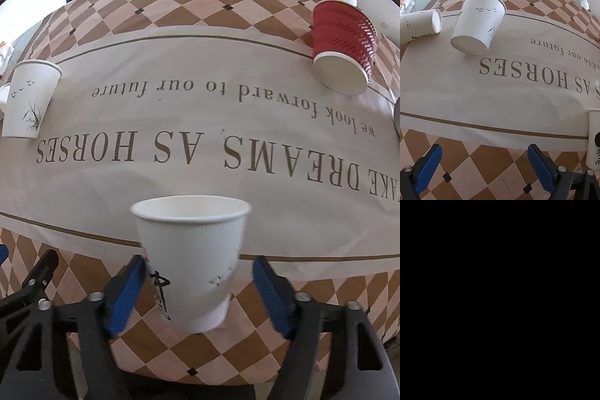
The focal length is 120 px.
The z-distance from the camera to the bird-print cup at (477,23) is 0.146 meters.
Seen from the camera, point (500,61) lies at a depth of 0.193 meters.
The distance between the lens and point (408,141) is 0.155 meters.
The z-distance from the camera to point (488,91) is 0.180 meters.
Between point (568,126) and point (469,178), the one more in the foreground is point (469,178).
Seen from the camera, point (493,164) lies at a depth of 0.156 meters.
